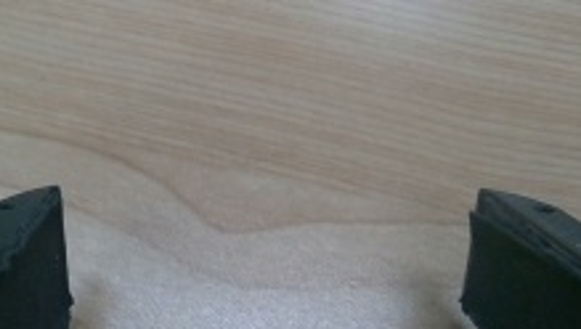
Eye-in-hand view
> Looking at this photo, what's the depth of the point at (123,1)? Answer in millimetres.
149
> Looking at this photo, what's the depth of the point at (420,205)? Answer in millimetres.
125
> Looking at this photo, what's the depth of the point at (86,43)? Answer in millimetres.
140
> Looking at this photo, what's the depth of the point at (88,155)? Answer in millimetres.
123
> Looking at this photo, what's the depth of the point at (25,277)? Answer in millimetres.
71
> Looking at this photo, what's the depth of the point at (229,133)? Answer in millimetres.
130
